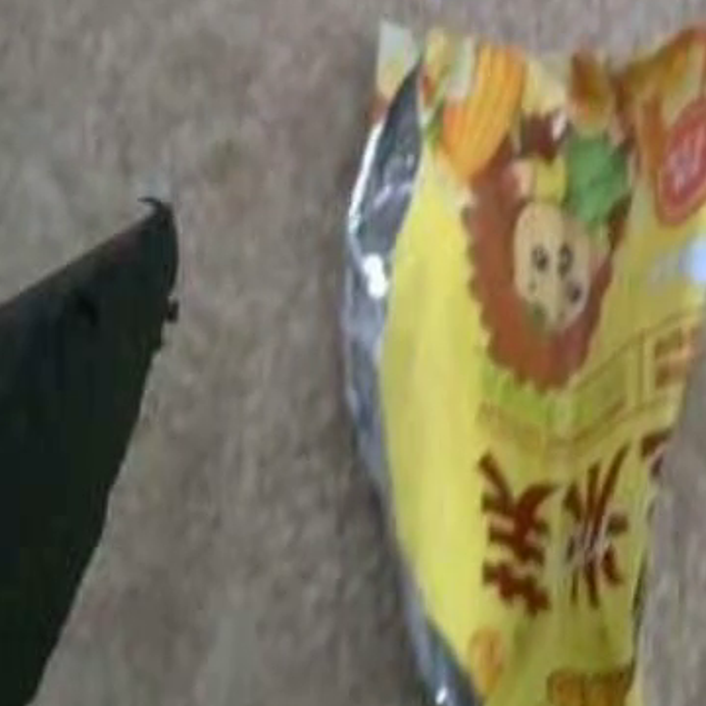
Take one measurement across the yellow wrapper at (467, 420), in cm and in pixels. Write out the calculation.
True size: about 5.3 cm
Opposite edges: (348, 399), (663, 455)
Size in pixels = sqrt((663 - 348)^2 + (455 - 399)^2) = 320 px
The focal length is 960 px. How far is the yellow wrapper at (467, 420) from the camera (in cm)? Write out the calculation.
Depth = focal length * true size / size in pixels = 960 * 5.3 / 320 = 15.9 cm
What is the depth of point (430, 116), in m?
0.178
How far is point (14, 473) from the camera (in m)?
0.085
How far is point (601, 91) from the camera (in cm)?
18.4
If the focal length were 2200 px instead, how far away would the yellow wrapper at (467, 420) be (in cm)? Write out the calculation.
Depth = focal length * true size / size in pixels = 2200 * 5.3 / 320 = 36.4 cm
